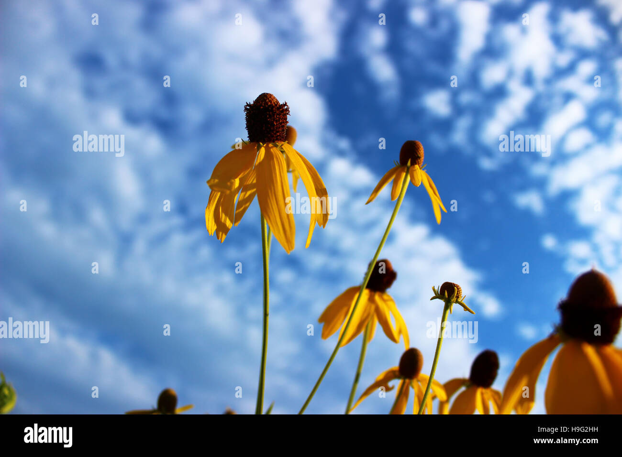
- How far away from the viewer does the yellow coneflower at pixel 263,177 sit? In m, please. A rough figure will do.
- ~0.17 meters.
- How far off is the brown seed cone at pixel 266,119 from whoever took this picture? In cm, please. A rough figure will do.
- ~20 centimeters.
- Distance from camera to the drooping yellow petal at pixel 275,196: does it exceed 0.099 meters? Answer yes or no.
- Yes.
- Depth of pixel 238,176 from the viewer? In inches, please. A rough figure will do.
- ~7 inches.
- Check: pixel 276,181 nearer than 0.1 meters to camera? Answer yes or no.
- No.
